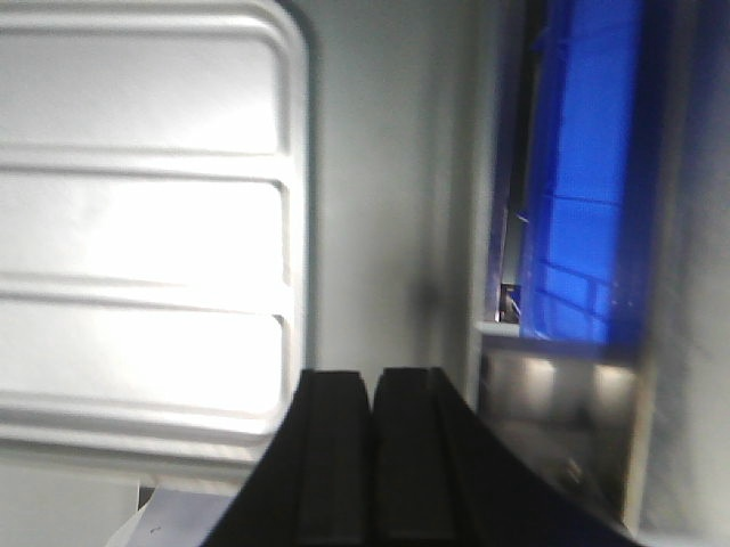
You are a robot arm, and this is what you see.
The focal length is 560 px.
1. Check whether the distance from the camera to the spot at pixel <380, 438> exceeds 20 cm. Reply YES or NO.
NO.
2. Check whether the distance from the camera to the spot at pixel <33, 186> exceeds 9 cm. Reply YES or NO.
YES.
3. Check whether the distance from the camera to the spot at pixel <325, 302> exceeds 39 cm. Reply YES or NO.
NO.
4. Check whether the distance from the camera to the spot at pixel <11, 158> exceeds 30 cm. Reply YES or NO.
NO.
5. Check whether the distance from the camera to the spot at pixel <674, 432> exceeds 7 cm. Reply YES or NO.
YES.
6. Check whether the distance from the camera to the spot at pixel <218, 186> exceeds 8 cm. Reply YES or NO.
YES.
7. Compute the depth of the spot at pixel <680, 433> in camera coordinates. Tell me briefly.
17.2 cm, roughly.
